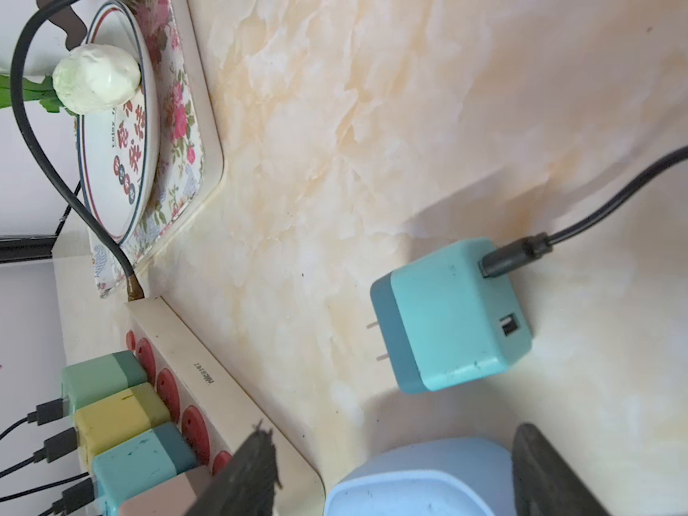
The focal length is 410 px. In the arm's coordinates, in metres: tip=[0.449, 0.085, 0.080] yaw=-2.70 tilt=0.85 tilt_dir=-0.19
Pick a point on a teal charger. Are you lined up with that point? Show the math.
Teal charger: at (450, 313)
Going straight down, the gripper lands at: (525, 373)
Gap right in the image ≈ -0.014 m
Gap up in the image ≈ 0.022 m
Image right, in the arm's axes = (cos(yaw), sin(yaw)) = (cos(-2.70), sin(-2.70)) = (-0.904, -0.427)
Image up, in the arm's axes = (-sin(yaw), cos(yaw)) = (0.427, -0.904)
Move = gap right × image right + gap up × image up = -0.014 × (-0.904, -0.427) + 0.022 × (0.427, -0.904) = (0.022, -0.014) m
Target = tip + move = (0.449, 0.085) + (0.022, -0.014) = (0.471, 0.071) m
Distance to move = √(0.022² + (-0.014)²) = 0.026 m
Lined up (within 0.02 m)? 0.026 ≥ 0.02, so no
